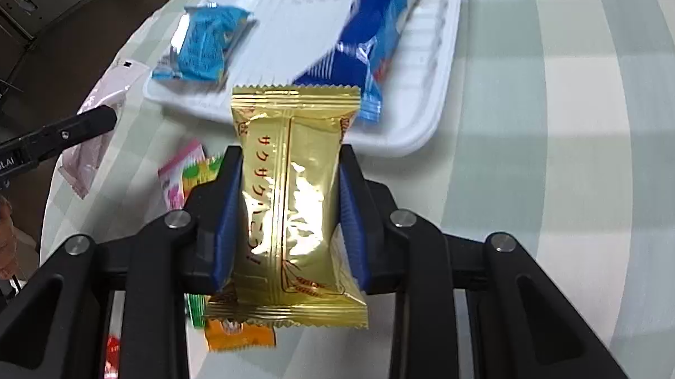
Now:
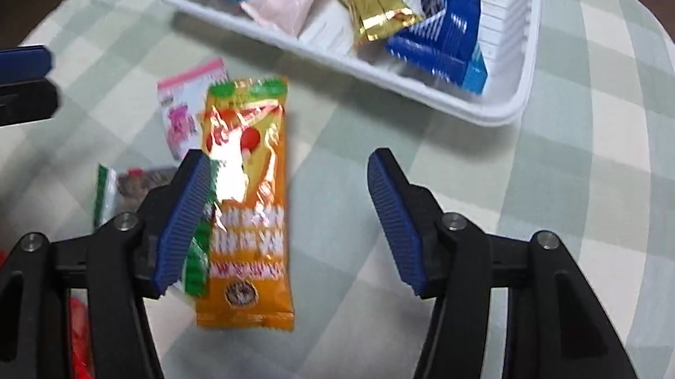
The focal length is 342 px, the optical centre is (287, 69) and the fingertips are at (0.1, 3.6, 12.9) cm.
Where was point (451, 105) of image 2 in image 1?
[363, 144]
